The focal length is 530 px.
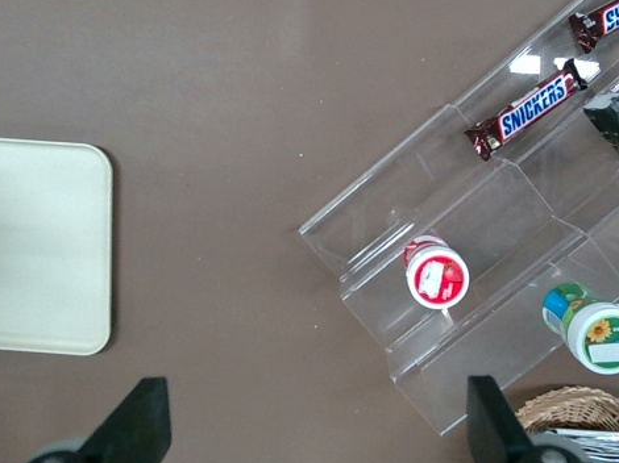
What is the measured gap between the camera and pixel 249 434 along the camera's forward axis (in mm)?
662

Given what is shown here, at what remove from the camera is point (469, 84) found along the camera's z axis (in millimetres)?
559

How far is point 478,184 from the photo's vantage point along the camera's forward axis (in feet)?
1.878

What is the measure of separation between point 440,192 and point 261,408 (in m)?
0.337

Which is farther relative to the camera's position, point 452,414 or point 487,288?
point 487,288

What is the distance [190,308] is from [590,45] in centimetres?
53.1

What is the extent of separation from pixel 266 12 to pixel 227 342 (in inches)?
15.13

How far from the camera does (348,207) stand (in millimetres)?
595

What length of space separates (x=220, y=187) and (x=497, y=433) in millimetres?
528

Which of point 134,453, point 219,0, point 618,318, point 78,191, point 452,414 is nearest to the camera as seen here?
point 134,453

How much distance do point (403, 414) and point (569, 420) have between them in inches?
7.28

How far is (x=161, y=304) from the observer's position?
64.3 centimetres

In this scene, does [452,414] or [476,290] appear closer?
[452,414]

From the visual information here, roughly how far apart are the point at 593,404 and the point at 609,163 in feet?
0.877

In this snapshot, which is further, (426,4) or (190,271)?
(190,271)

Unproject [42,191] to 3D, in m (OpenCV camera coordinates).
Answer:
(-0.307, -0.048, 0.635)

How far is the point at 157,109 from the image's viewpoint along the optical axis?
60.4 centimetres

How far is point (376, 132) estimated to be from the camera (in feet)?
1.903

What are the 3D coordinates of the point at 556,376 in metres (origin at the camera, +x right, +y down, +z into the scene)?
(0.287, 0.170, 0.599)

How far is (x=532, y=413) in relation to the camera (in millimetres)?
587

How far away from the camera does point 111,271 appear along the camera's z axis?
0.642 meters

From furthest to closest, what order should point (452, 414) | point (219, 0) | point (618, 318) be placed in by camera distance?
point (219, 0) → point (452, 414) → point (618, 318)

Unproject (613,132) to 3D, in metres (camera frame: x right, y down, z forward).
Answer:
(0.293, -0.096, 0.480)
